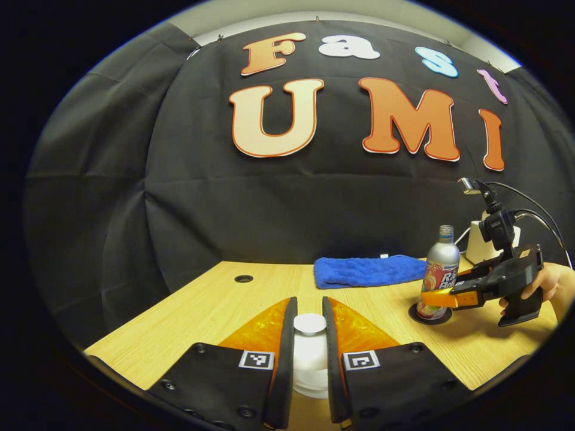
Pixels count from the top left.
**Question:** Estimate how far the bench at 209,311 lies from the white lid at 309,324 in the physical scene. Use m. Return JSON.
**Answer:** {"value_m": 0.350}

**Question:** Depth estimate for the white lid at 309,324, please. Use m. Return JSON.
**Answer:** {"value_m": 0.096}

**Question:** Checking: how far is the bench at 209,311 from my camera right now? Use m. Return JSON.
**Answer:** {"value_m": 0.345}

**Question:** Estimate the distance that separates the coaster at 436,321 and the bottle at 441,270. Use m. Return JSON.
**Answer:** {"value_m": 0.135}

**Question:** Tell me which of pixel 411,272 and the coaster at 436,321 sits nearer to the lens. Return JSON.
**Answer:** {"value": "coaster at 436,321"}

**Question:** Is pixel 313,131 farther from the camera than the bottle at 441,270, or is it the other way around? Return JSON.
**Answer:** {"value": "pixel 313,131"}

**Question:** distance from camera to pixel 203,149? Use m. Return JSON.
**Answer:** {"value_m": 0.594}

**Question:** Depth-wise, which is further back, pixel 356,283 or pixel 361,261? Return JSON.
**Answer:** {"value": "pixel 361,261"}

